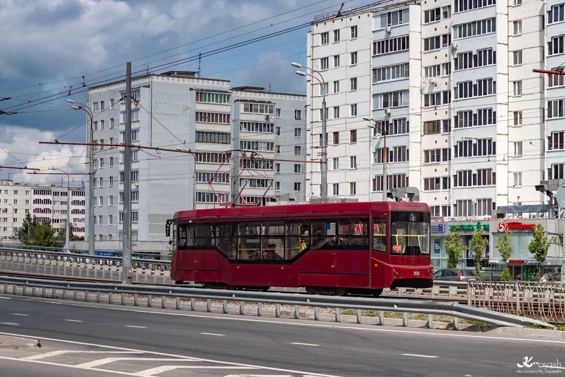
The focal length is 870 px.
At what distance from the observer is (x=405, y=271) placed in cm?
2769

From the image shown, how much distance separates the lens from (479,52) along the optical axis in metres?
67.0

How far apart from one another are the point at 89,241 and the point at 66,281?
23.4 metres

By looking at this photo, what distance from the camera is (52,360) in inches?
544

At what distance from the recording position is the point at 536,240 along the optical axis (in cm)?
5531

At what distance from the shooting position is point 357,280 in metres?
28.2

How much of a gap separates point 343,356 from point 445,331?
6.10 meters

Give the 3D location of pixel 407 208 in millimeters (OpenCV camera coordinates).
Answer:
(4057, 662, 28156)

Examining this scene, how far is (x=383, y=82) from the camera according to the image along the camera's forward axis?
7419 centimetres

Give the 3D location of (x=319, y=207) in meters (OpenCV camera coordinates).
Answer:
(1.27, 0.63, 29.64)

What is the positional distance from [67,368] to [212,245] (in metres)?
20.6

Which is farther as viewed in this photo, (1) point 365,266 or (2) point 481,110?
(2) point 481,110

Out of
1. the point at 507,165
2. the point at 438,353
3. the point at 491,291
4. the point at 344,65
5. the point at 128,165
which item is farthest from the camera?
the point at 344,65

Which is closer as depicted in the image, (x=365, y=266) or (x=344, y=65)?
(x=365, y=266)

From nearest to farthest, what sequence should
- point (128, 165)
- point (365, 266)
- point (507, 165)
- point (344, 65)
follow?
point (365, 266) < point (128, 165) < point (507, 165) < point (344, 65)

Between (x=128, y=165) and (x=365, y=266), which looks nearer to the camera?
(x=365, y=266)

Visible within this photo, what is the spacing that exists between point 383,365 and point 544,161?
52388mm

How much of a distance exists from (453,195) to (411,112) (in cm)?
833

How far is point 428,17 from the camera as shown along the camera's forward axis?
71.7 metres

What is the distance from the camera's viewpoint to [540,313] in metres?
21.2

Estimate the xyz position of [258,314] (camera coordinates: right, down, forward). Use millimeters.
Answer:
(-709, 3670, 25469)

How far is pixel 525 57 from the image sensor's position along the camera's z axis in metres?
64.9

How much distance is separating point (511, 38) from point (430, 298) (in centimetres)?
4060
